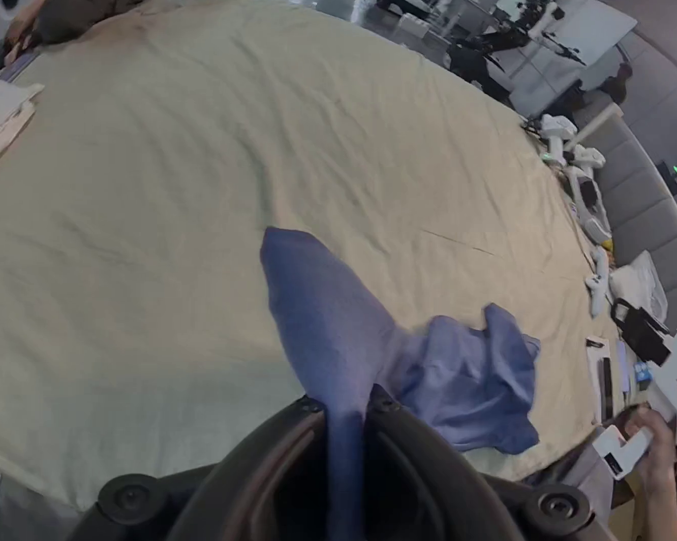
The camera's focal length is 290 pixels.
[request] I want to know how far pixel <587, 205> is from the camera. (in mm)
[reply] Approximately 730 millimetres.
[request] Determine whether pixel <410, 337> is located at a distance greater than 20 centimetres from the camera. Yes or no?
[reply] Yes.
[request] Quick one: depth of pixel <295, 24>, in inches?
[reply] Close to 22.4 inches.
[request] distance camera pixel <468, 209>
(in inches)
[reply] The camera is 18.4 inches from pixel <468, 209>.
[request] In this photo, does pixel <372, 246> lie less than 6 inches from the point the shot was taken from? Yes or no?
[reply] No.
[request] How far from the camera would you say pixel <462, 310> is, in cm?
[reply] I'd say 36.7 centimetres.
